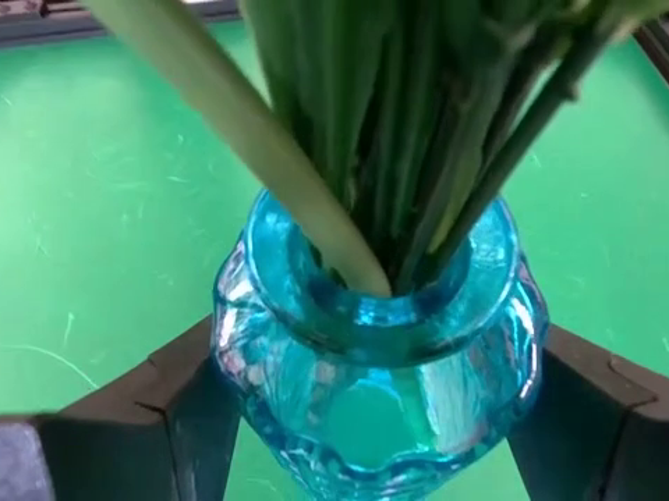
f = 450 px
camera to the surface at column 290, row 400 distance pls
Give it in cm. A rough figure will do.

7 centimetres

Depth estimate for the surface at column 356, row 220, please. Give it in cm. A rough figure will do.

6 centimetres

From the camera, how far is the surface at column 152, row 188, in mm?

279 millimetres

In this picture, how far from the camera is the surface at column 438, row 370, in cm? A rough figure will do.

7 centimetres

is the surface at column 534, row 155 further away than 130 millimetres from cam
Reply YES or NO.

YES

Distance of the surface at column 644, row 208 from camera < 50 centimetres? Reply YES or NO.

YES

